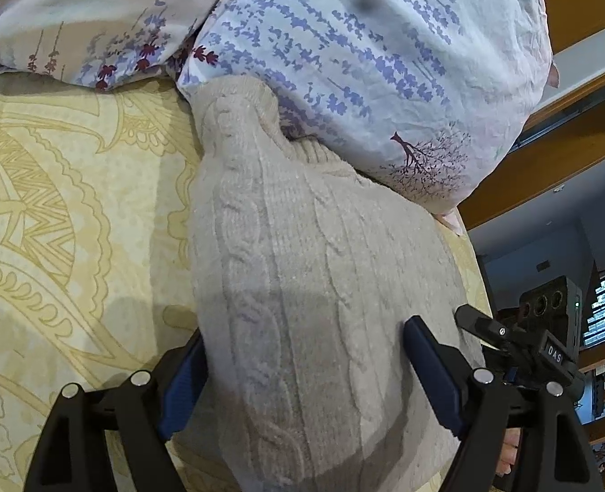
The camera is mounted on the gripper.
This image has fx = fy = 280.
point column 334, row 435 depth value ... 7.3 centimeters
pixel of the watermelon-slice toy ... Not in the image
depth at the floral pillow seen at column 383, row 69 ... 15.2 centimeters
